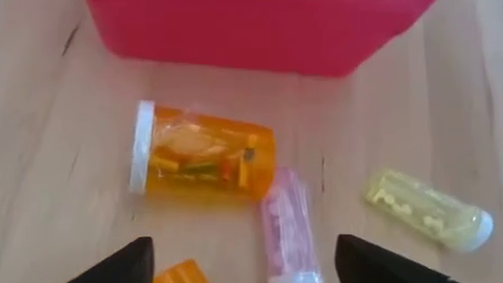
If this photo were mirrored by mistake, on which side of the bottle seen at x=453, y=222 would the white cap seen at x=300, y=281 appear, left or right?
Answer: right
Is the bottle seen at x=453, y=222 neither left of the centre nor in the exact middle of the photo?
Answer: yes
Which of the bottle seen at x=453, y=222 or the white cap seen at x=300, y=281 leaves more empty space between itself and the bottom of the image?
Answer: the bottle
